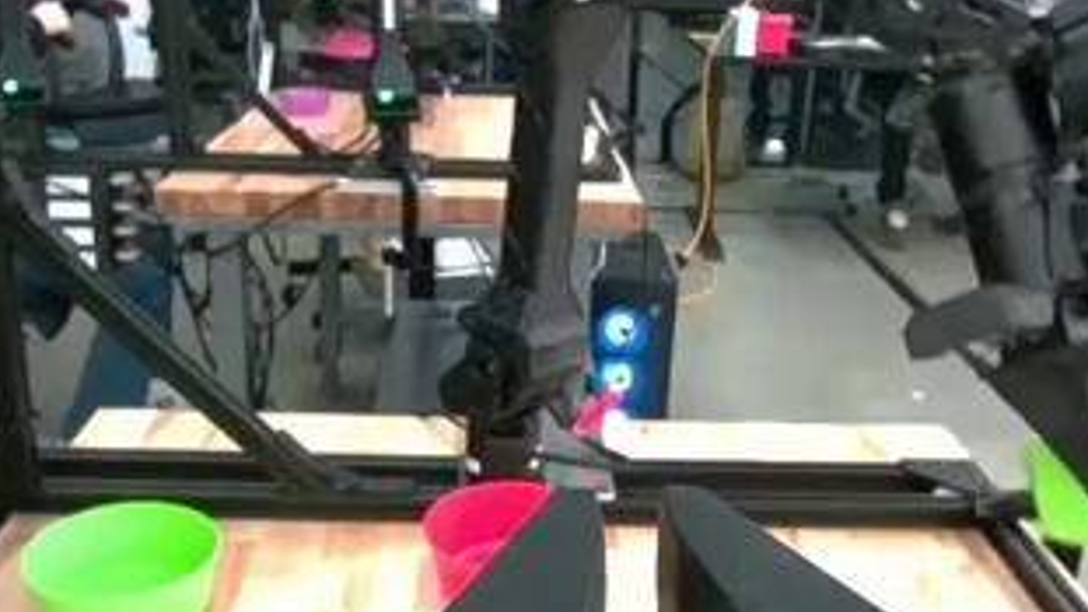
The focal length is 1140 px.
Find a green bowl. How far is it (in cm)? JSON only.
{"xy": [141, 540], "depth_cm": 73.2}
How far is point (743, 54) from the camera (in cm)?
345.4
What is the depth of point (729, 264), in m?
3.732
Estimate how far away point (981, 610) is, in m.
0.711
